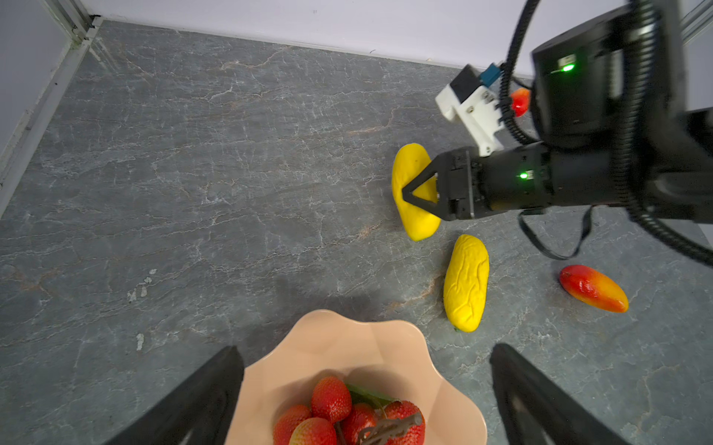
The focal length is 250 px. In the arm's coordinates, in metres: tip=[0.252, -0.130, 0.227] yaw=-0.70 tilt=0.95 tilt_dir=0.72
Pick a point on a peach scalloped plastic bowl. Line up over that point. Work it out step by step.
Peach scalloped plastic bowl: pixel (328, 338)
Going straight down, the gripper lands at: (320, 359)
Gap right in the image ~ 0.006 m
Gap up in the image ~ 0.018 m
Image right, in the arm's axes = (cos(yaw), sin(yaw)) = (cos(-0.70), sin(-0.70)) = (0.765, -0.644)
Image up, in the arm's axes = (-sin(yaw), cos(yaw)) = (0.644, 0.765)
Move = gap right * image right + gap up * image up = 0.006 * (0.765, -0.644) + 0.018 * (0.644, 0.765) = (0.016, 0.010) m
Target = tip + move = (0.252, -0.130) + (0.016, 0.010) = (0.268, -0.120) m
Distance to move = sqrt(0.016**2 + 0.010**2) = 0.019 m
Lined up before moving (within 0.02 m)? 0.019 < 0.02, so yes
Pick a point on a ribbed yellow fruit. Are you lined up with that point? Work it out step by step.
Ribbed yellow fruit: pixel (466, 283)
Going straight down, the gripper lands at: (320, 359)
Gap right in the image ~ 0.172 m
Gap up in the image ~ 0.075 m
Image right, in the arm's axes = (cos(yaw), sin(yaw)) = (cos(-0.70), sin(-0.70)) = (0.765, -0.644)
Image up, in the arm's axes = (-sin(yaw), cos(yaw)) = (0.644, 0.765)
Move = gap right * image right + gap up * image up = 0.172 * (0.765, -0.644) + 0.075 * (0.644, 0.765) = (0.180, -0.053) m
Target = tip + move = (0.252, -0.130) + (0.180, -0.053) = (0.432, -0.183) m
Distance to move = sqrt(0.180**2 + (-0.053)**2) = 0.188 m
Lined up (within 0.02 m)? 0.188 >= 0.02, so no
